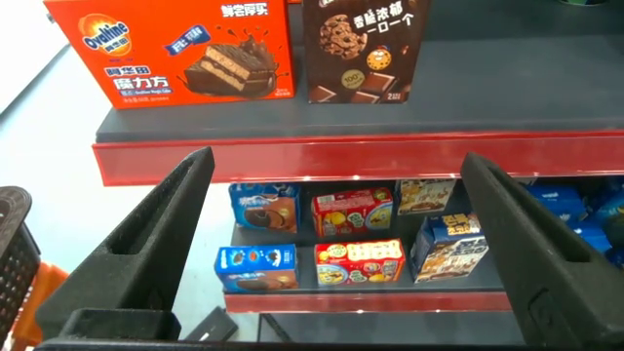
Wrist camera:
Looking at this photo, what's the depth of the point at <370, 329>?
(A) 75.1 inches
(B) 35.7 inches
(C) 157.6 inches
(B)

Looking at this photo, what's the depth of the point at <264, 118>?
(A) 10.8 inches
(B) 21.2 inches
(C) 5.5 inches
(A)

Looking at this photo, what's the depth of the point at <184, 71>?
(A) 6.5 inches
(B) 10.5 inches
(B)

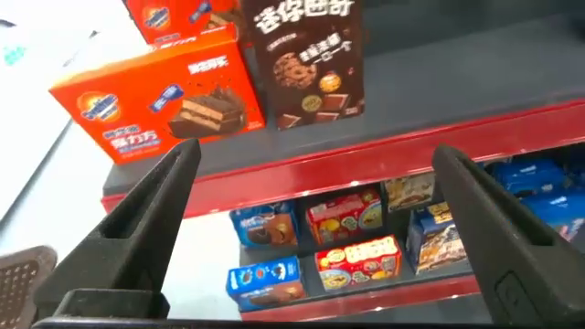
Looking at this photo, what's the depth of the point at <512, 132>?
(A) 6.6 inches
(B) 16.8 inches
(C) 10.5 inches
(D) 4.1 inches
(C)

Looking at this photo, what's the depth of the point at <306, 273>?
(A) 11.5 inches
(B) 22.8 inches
(B)

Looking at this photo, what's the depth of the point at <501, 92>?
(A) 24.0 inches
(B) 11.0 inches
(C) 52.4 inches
(B)

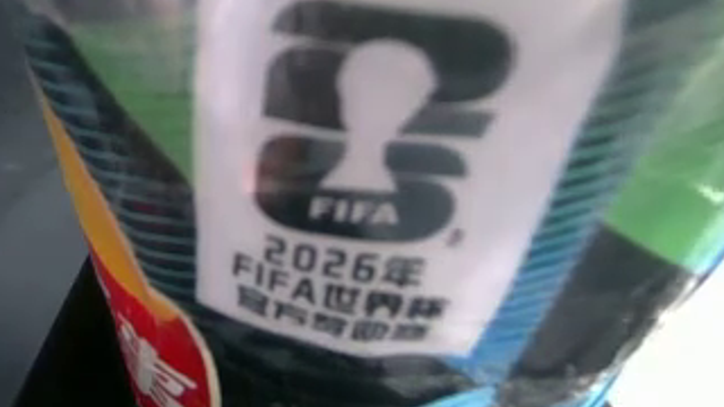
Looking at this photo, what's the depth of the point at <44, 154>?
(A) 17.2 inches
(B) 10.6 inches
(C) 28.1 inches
(A)

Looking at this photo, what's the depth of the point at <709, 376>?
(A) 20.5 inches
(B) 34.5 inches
(A)

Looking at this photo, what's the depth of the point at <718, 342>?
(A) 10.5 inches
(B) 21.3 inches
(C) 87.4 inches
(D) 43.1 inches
(B)

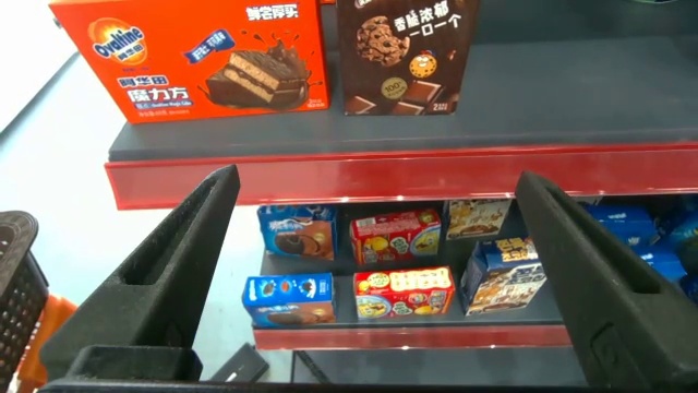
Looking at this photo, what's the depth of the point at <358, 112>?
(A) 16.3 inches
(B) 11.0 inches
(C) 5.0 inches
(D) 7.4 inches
(B)

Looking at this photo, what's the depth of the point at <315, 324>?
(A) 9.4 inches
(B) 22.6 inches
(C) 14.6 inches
(B)

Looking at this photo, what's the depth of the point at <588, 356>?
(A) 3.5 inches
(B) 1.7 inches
(A)

